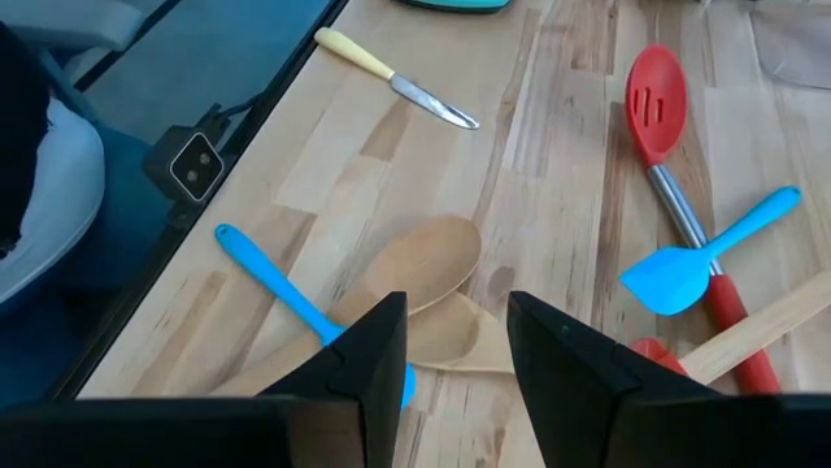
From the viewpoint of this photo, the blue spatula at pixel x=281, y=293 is 29.5 centimeters away.
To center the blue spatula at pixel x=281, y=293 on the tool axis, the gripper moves 11.2 centimeters left and 8.7 centimeters down.
